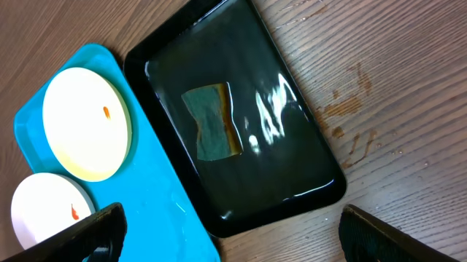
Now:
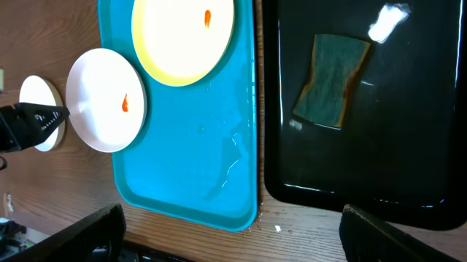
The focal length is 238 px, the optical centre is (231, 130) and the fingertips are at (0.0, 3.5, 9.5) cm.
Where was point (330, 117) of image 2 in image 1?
[223, 150]
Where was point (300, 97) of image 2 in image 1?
[197, 145]
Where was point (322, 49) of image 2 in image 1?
[192, 103]
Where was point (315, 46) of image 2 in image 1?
[186, 103]
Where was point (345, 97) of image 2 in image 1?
[227, 129]
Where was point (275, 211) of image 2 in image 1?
[235, 245]
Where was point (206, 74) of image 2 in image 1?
[125, 157]
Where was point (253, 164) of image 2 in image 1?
[195, 213]
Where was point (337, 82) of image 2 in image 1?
[214, 122]
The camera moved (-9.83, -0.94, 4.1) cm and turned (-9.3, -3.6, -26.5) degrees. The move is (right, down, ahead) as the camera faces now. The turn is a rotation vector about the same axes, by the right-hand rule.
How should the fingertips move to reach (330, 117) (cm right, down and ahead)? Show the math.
In image 1: (223, 150)
Lens distortion: small
With the camera's turn undone = (223, 150) rotated by (9.3, 3.6, 26.5) degrees = (238, 110)
Parallax in x = 238 − 330 = -92 px
Pixels from centre = 238 − 231 = 7 px
Depth = (focal length × move right − pixels from centre × move ahead) ÷ parallax = (238 × (-9.83) − 7 × 4.1) ÷ (-92) = (-2339.54 − 28.7) ÷ (-92) = -2368.24 ÷ (-92) = 25.7 cm
Right of the camera ≈ 10.9 cm
Down from the camera ≈ -1.4 cm
Offset = (right, down, depth) − fingertips = (10.9, -1.4, 25.7) − (0.0, 3.5, 9.5) = (10.9, -4.9, 16.2) cm
Between the fingers? no
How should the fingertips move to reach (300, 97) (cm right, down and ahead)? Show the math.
In image 1: (197, 145)
Lens distortion: small
With the camera's turn undone = (197, 145) rotated by (9.3, 3.6, 26.5) degrees = (217, 94)
Parallax in x = 217 − 300 = -83 px
Pixels from centre = 217 − 231 = -14 px
Depth = (focal length × move right − pixels from centre × move ahead) ÷ parallax = (238 × (-9.83) − (-14) × 4.1) ÷ (-83) = (-2339.54 − (-57.4)) ÷ (-83) = -2282.14 ÷ (-83) = 27.5 cm
Right of the camera = (x − centre x) × depth ÷ focal length = (300 − 231) × 27.5 ÷ 238 = 8.0 cm
Down from the camera = (y − centre y) × depth ÷ focal length = (97 − 130) × 27.5 ÷ 238 = -3.8 cm
Offset = (right, down, depth) − fingertips = (8.0, -3.8, 27.5) − (0.0, 3.5, 9.5) = (8.0, -7.3, 18.0) cm
Between the fingers? no
